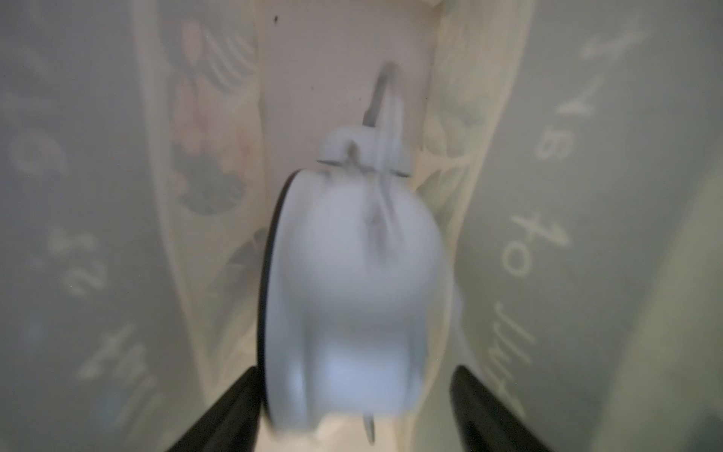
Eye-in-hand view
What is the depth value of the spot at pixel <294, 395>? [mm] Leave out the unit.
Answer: 85
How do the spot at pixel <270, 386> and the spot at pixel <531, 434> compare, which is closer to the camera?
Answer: spot at pixel <531, 434>
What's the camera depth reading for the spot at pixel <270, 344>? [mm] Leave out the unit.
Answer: 84
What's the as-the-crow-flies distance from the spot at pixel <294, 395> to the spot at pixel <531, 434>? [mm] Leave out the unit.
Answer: 68
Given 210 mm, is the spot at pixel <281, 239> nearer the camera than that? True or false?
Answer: true
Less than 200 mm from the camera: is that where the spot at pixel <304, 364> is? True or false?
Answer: true
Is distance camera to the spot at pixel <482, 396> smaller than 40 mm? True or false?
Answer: false
